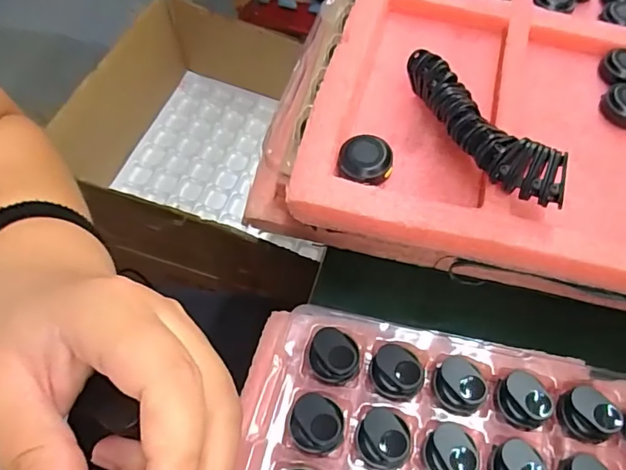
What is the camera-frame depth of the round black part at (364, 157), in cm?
27.5
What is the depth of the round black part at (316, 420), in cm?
26.0
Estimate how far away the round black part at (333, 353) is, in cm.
27.9
